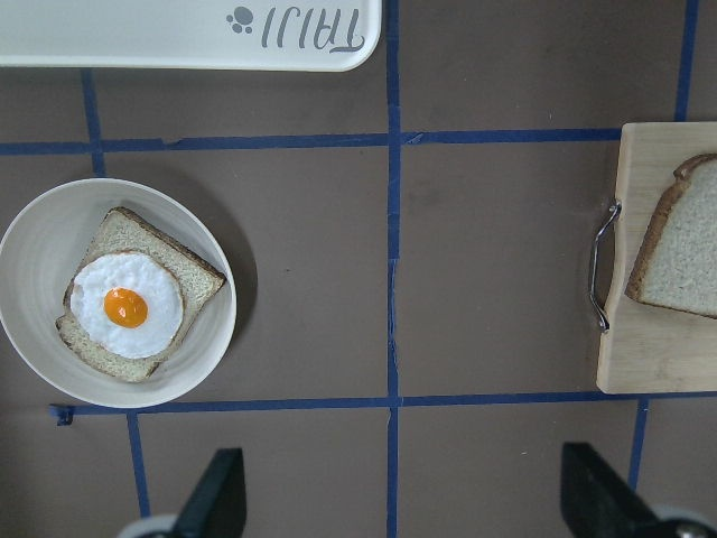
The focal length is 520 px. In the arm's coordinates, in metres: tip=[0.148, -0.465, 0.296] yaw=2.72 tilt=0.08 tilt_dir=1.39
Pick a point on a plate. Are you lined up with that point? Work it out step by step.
Plate: pixel (46, 241)
Where the gripper would land: (368, 272)
Gap right in the picture ~ -0.269 m
Gap up in the picture ~ 0.037 m
Picture right, in the arm's axes = (cos(yaw), sin(yaw)) = (cos(2.72), sin(2.72)) = (-0.912, 0.409)
Picture up, in the arm's axes = (-sin(yaw), cos(yaw)) = (-0.409, -0.912)
Move = gap right * picture right + gap up * picture up = -0.269 * (-0.912, 0.409) + 0.037 * (-0.409, -0.912) = (0.230, -0.144) m
Goal = tip + move = (0.148, -0.465) + (0.230, -0.144) = (0.378, -0.609) m
Length of the move = sqrt(0.230**2 + (-0.144)**2) = 0.271 m
Lined up (within 0.02 m)? 0.271 >= 0.02, so no
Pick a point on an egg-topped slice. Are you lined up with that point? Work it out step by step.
Egg-topped slice: pixel (126, 299)
Where the gripper would land: (368, 272)
Gap right in the picture ~ -0.198 m
Gap up in the picture ~ -0.010 m
Picture right, in the arm's axes = (cos(yaw), sin(yaw)) = (cos(2.72), sin(2.72)) = (-0.912, 0.409)
Picture up, in the arm's axes = (-sin(yaw), cos(yaw)) = (-0.409, -0.912)
Move = gap right * picture right + gap up * picture up = -0.198 * (-0.912, 0.409) + (-0.010) * (-0.409, -0.912) = (0.185, -0.072) m
Goal = tip + move = (0.148, -0.465) + (0.185, -0.072) = (0.333, -0.537) m
Length of the move = sqrt(0.185**2 + (-0.072)**2) = 0.199 m
Lined up (within 0.02 m)? 0.199 >= 0.02, so no
